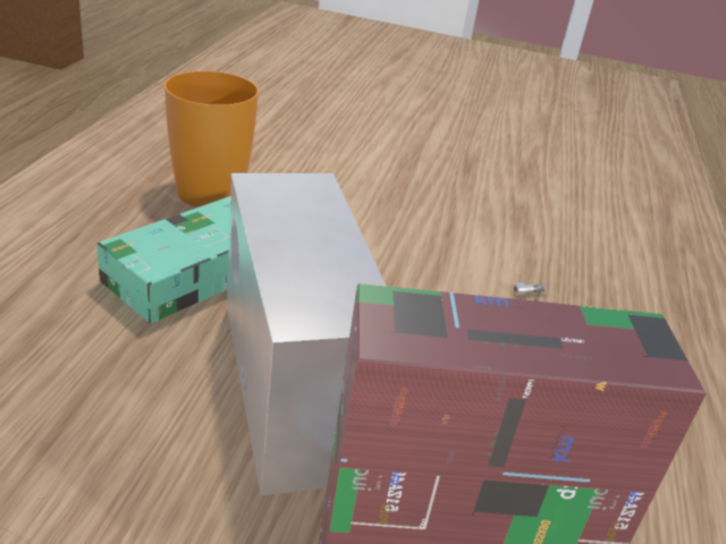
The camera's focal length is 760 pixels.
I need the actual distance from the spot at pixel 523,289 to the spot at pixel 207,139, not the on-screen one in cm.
about 33.2 cm
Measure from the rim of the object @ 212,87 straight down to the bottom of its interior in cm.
about 11.2 cm
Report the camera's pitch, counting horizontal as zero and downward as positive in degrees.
about 34°
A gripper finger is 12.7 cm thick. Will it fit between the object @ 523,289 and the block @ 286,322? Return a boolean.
true
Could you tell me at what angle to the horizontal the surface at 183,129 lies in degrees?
about 87°
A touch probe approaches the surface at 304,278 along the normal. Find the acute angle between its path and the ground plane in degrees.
about 90°
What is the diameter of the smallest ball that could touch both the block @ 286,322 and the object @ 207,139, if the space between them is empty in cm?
about 15.7 cm
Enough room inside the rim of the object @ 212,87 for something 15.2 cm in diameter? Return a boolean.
false
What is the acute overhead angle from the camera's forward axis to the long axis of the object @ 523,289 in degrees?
about 70°
